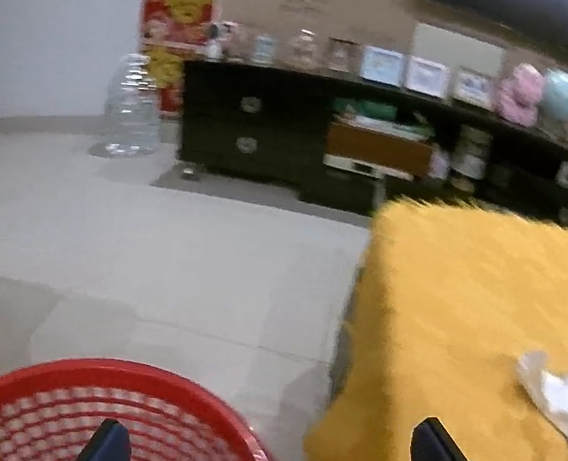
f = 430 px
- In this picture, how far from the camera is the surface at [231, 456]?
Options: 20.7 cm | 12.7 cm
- 20.7 cm
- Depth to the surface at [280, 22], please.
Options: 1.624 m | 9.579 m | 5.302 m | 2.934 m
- 1.624 m
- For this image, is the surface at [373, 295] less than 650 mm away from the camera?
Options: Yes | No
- Yes
